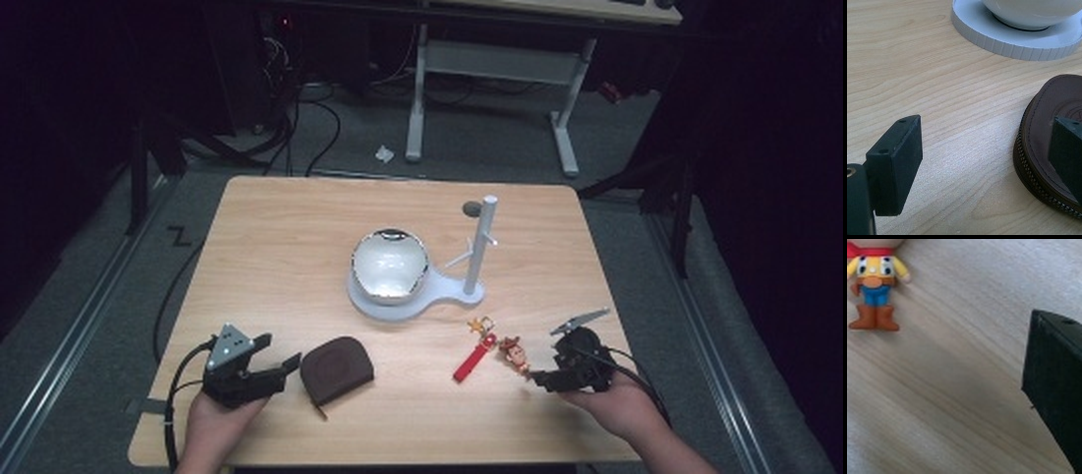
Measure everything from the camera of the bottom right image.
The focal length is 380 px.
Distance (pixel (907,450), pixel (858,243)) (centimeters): 7.0
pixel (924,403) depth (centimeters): 12.9
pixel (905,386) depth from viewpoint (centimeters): 12.8
